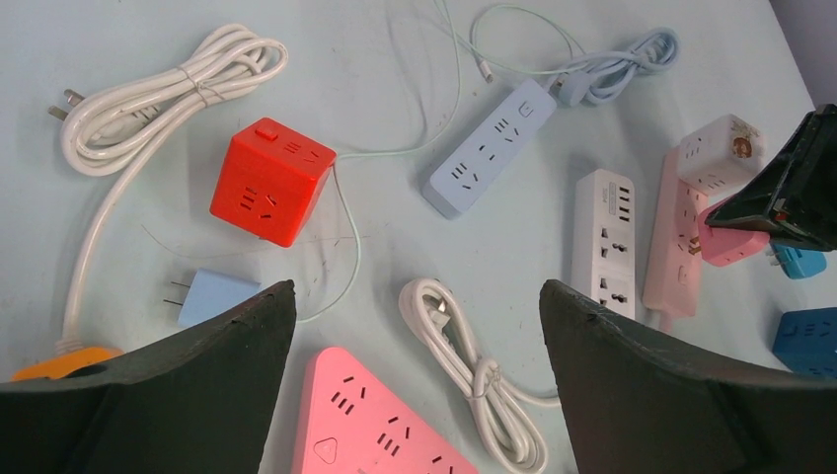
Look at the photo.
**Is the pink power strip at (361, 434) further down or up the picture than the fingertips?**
The pink power strip at (361, 434) is further down in the picture.

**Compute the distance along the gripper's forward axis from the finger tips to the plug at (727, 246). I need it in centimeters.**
Roughly 16.6 centimeters.

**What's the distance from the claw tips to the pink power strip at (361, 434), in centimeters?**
That's about 17.6 centimeters.

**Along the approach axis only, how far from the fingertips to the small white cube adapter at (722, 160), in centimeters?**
Looks like 24.1 centimeters.

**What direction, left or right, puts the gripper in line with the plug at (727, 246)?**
I'd say right.

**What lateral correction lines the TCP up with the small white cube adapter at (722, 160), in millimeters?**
Just about 296 millimeters to the right.

